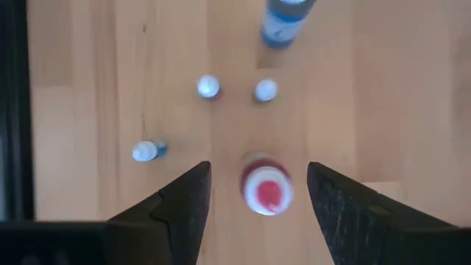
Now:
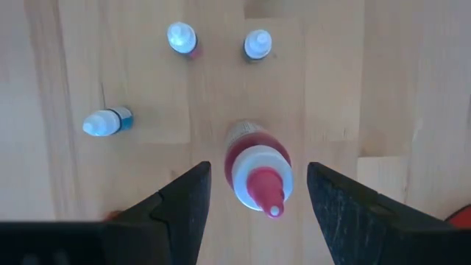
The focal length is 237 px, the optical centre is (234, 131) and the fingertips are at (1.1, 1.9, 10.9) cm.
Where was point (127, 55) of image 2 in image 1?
[165, 99]
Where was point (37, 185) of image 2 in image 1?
[87, 201]
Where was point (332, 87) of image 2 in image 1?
[329, 122]
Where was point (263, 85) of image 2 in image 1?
[271, 121]
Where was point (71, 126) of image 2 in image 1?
[118, 154]
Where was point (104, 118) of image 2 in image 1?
[147, 146]
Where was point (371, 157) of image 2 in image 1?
[369, 181]
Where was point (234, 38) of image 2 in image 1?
[248, 85]
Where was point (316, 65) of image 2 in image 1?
[315, 104]
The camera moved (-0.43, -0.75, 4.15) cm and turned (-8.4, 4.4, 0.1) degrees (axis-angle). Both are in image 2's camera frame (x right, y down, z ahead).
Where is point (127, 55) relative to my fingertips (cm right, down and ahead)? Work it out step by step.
Match in image 1: (165, 99)
Lens distortion: small
Without the rotation = (165, 99) rotated by (8.4, -4.4, -0.1) degrees = (142, 61)
Disparity in x = 142 - 127 = 15 px
Pixels from centre = 142 - 234 = -92 px
Depth = (focal length * move right - pixels from centre * move ahead) / disparity = (237 * (-0.43) - (-92) * 4.15) / 15 = (-101.91 - (-381.8)) / 15 = 279.89 / 15 = 18.7 cm
Right of the camera = (x - centre x) * depth / focal length = (127 - 234) * 18.7 / 237 = -8.4 cm
Down from the camera = (y - centre y) * depth / focal length = (55 - 131) * 18.7 / 237 = -6.0 cm
Offset = (right, down, depth) - fingertips = (-8.4, -6.0, 18.7) - (1.1, 1.9, 10.9) = (-9.5, -7.9, 7.8) cm
Between the fingers? no
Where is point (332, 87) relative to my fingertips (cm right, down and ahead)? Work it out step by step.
Match in image 1: (329, 122)
Lens distortion: small
Without the rotation = (329, 122) rotated by (8.4, -4.4, -0.1) degrees = (310, 87)
Disparity in x = 310 - 332 = -22 px
Pixels from centre = 310 - 234 = 76 px
Depth = (focal length * move right - pixels from centre * move ahead) / disparity = (237 * (-0.43) - 76 * 4.15) / (-22) = (-101.91 - 315.4) / (-22) = -417.31 / (-22) = 19.0 cm
Right of the camera = (x - centre x) * depth / focal length = (332 - 234) * 19.0 / 237 = 7.9 cm
Down from the camera = (y - centre y) * depth / focal length = (87 - 131) * 19.0 / 237 = -3.5 cm
Offset = (right, down, depth) - fingertips = (7.9, -3.5, 19.0) - (1.1, 1.9, 10.9) = (6.8, -5.4, 8.1) cm
Between the fingers? no
